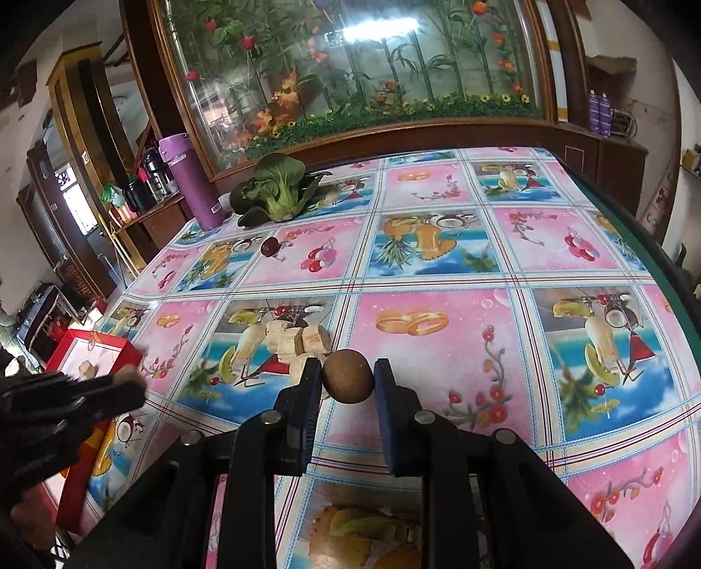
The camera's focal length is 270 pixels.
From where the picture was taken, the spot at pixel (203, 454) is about 60 millimetres away.
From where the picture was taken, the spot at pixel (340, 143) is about 1064 millimetres away.
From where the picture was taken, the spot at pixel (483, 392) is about 140 millimetres away.
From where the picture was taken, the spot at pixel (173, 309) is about 300 millimetres away.
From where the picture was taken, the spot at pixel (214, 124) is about 1113 millimetres away.
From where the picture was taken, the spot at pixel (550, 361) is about 137 millimetres away.
